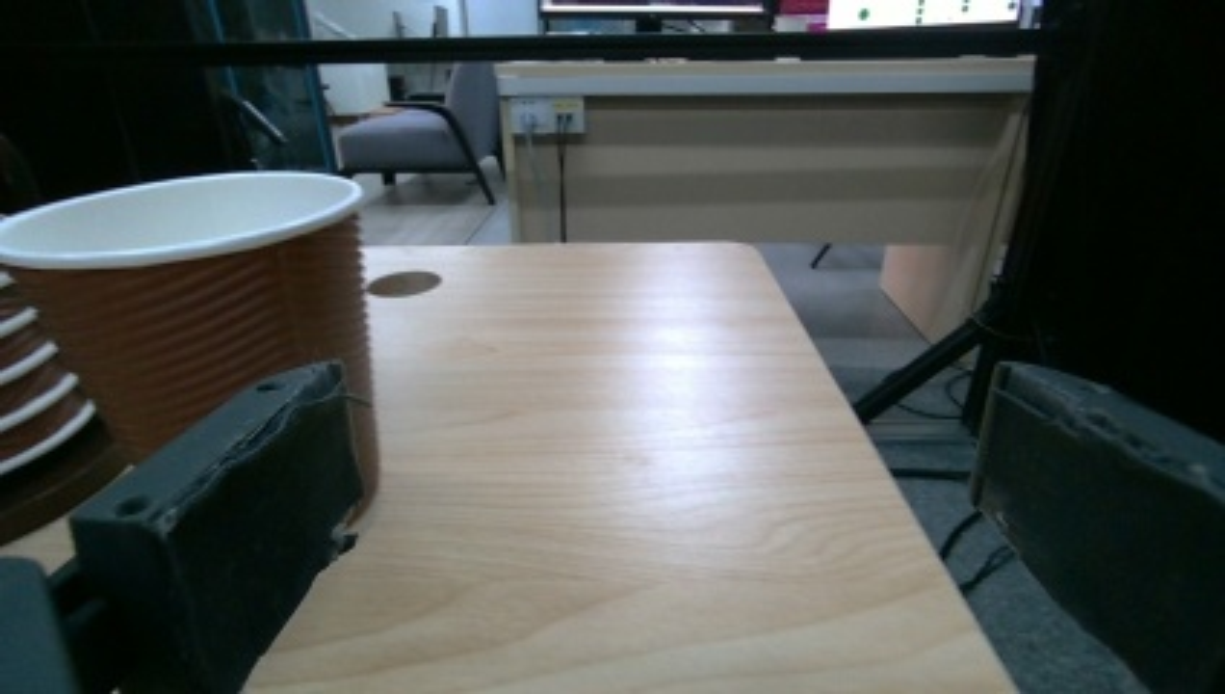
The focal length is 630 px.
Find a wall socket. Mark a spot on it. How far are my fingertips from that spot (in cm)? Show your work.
Where the fingertips would meet: at (660, 383), depth ≈ 11.2 cm
Wall socket: at (538, 111), depth ≈ 144.5 cm
Forward = object depth - fingertip depth = 144.5 - 11.2 = 133.3 cm
Right of the fingertips ≈ -17.5 cm
Down from the fingertips ≈ -54.8 cm
Total distance = sqrt(forward^2 + right^2 + down^2) = sqrt(133.3^2 + (-17.5)^2 + (-54.8)^2) = 145.2 cm
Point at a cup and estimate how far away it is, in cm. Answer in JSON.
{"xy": [189, 276], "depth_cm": 14.0}
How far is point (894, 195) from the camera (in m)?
1.495
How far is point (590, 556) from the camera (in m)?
0.201
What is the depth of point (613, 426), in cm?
26.8
